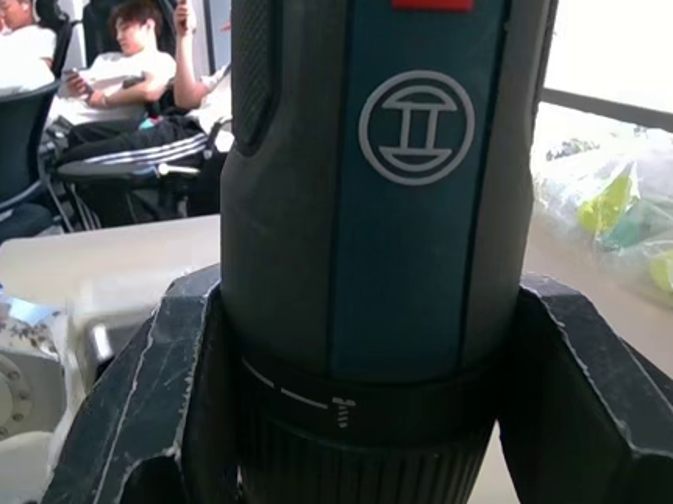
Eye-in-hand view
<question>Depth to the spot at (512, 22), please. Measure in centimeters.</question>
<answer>Its depth is about 5.9 centimeters.</answer>
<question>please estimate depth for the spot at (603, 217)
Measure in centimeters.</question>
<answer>54.2 centimeters from the camera.</answer>
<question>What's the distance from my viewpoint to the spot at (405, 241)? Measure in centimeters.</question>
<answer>Approximately 6.4 centimeters.</answer>
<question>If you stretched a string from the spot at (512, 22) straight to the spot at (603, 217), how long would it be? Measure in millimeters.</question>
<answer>Just about 530 millimeters.</answer>
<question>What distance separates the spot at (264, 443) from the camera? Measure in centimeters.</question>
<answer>Roughly 8.1 centimeters from the viewpoint.</answer>
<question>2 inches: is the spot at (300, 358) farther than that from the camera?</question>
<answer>yes</answer>
